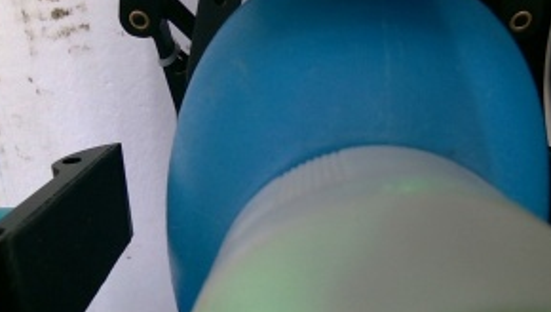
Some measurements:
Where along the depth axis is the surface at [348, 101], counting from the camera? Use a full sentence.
The camera sees the surface at [348, 101] at a depth of 7.9 cm.
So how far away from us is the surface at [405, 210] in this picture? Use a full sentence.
By my estimate, the surface at [405, 210] is 6.0 cm from the camera.
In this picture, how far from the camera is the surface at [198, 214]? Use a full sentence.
The surface at [198, 214] is at a depth of 8.6 cm.
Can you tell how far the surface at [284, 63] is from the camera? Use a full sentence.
In camera coordinates, the surface at [284, 63] has a depth of 8.2 cm.
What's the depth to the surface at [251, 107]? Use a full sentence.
The distance from the camera to the surface at [251, 107] is 8.2 cm.
